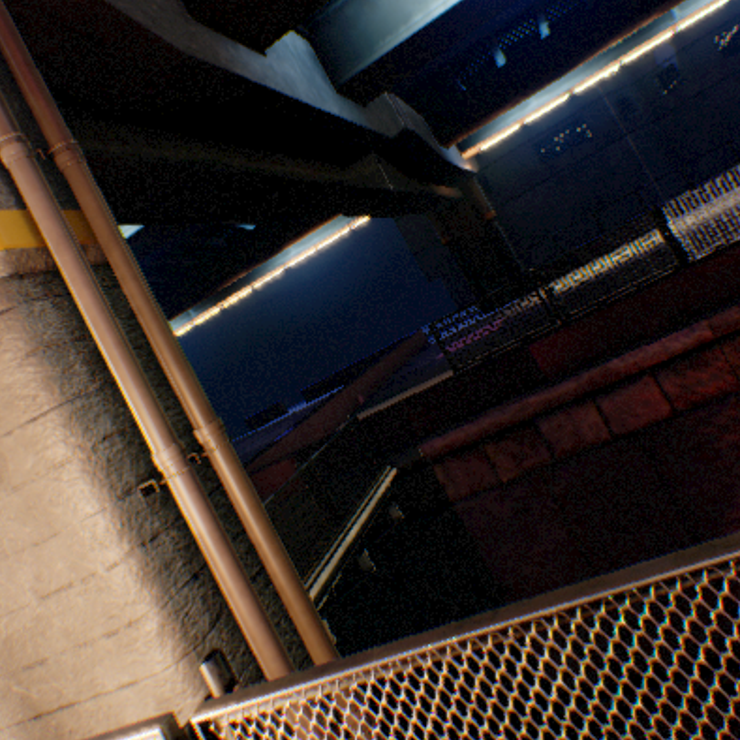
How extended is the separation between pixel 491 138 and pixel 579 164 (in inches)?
630

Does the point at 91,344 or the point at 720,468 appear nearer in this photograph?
the point at 91,344

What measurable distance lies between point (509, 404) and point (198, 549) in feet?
27.9

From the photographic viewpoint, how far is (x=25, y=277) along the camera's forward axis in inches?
174

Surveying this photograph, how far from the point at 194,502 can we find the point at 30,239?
2.35 metres

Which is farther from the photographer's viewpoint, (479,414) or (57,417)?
(479,414)

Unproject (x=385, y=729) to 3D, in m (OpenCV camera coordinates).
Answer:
(0.35, 8.19, 15.44)

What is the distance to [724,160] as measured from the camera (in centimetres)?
3850

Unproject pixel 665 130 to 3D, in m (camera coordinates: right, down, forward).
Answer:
(20.62, -16.84, 40.25)

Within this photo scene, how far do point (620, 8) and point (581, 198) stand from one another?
2200 centimetres

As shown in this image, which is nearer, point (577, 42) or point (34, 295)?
point (34, 295)

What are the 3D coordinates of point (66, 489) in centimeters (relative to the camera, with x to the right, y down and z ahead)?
(-215, 81, 439)

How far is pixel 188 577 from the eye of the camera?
4.73m

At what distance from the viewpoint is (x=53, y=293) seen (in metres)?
4.60

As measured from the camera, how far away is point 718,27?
1403 inches

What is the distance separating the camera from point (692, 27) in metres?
36.0

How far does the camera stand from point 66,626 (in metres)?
4.65

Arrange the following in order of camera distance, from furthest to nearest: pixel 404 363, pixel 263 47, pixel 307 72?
pixel 404 363 → pixel 307 72 → pixel 263 47

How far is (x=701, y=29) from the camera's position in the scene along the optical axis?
35924 millimetres

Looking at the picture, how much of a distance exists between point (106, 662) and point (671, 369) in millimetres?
10303

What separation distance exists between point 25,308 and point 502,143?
42.0 metres

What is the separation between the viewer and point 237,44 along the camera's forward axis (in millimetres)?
8491

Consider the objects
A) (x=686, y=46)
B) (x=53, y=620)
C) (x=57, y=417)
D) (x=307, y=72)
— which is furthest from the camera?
(x=686, y=46)
